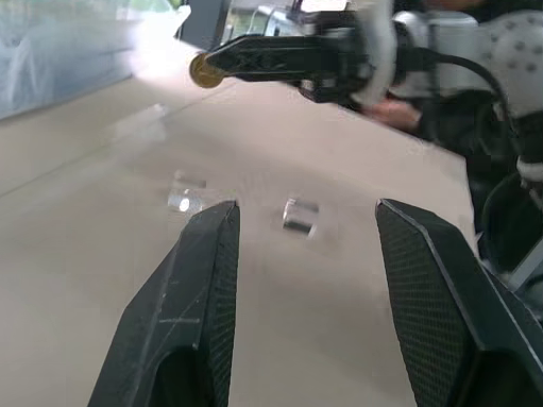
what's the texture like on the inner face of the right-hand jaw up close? a fine, grid-like texture
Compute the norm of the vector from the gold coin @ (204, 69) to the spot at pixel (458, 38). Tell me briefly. It comes to 16.4 centimeters.
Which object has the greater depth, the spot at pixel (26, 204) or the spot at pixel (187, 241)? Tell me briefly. The spot at pixel (26, 204) is farther.
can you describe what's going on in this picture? a gripper's two dark jaws are open over a pale tabletop with a couple of small clear, shiny pieces on it. across the table, another robot arm is holding a round gold disc in its gripper. part of a person in dark clothes can be seen behind that arm.
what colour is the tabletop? it's a pale beige colour.
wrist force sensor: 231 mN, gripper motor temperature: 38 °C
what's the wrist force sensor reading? 231 mN
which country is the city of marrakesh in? marrakesh is in morocco.
